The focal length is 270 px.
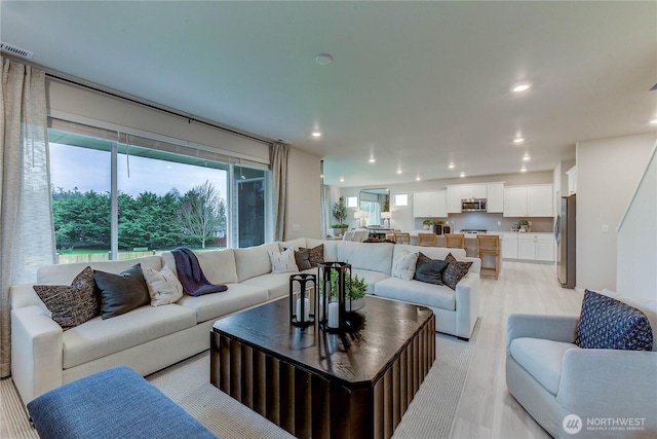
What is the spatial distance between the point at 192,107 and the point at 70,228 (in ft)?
6.28

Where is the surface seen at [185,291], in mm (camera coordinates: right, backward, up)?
(-1582, -3020, -794)

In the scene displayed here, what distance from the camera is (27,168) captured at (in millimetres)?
2420

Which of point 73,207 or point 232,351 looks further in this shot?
point 73,207

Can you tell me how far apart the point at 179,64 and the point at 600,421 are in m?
3.85

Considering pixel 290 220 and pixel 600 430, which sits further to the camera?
pixel 290 220

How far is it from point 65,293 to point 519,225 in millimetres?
10089

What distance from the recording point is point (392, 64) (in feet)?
7.92

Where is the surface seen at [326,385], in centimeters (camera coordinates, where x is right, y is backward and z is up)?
(-1, -153, -92)

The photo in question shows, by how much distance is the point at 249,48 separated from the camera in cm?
221

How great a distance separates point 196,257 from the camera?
332 centimetres

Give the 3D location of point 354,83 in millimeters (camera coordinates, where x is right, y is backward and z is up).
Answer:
(267, -2783, 1380)

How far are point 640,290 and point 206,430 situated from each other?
4.11m

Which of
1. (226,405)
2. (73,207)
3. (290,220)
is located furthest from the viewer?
(290,220)

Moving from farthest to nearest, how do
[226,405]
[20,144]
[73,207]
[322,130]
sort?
[322,130]
[73,207]
[20,144]
[226,405]

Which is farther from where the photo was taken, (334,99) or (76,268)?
(334,99)

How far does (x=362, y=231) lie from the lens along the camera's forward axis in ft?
26.8

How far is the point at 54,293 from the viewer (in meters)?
2.13

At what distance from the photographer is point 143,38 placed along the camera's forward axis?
81.6 inches

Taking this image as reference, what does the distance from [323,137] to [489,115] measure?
2.47m

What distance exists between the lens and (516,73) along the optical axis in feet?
8.37

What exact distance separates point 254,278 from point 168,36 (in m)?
2.92

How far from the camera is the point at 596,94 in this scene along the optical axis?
297 cm
